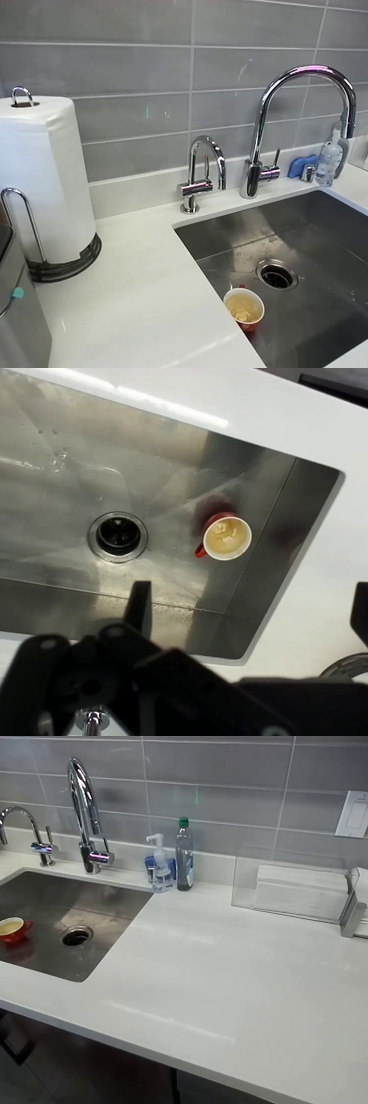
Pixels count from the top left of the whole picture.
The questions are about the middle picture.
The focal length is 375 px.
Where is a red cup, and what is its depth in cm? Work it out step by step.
Position in the image: (227, 537)
Edge pixels: (203, 531), (249, 544)
Size in pixels = sqrt((249 - 203)^2 + (544 - 531)^2) = 48 px
Real size ≈ 9.4 cm
Depth = focal length * real size / size in pixels = 375 * 9.4 / 48 = 73.4 cm
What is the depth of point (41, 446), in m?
0.627
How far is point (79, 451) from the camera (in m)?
0.641
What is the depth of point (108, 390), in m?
0.444
